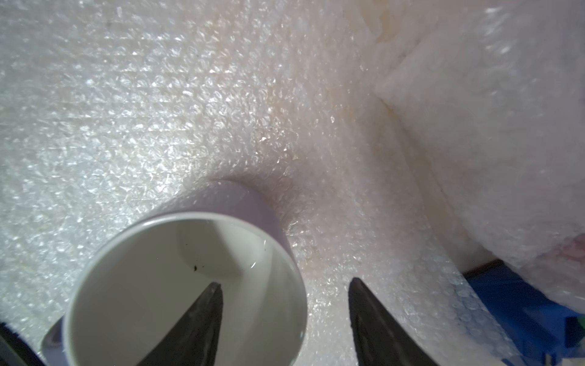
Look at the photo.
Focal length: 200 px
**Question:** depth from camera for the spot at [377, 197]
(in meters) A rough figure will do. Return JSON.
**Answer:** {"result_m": 0.18}

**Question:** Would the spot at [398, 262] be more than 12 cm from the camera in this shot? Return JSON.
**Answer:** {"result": true}

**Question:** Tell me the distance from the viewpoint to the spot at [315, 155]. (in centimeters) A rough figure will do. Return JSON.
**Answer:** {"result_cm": 17}

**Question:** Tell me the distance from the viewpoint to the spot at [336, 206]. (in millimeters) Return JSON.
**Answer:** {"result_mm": 176}

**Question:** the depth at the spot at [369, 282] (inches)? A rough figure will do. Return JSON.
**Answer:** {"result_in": 8}

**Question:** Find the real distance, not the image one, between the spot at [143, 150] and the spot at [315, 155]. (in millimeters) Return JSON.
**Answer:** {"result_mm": 127}

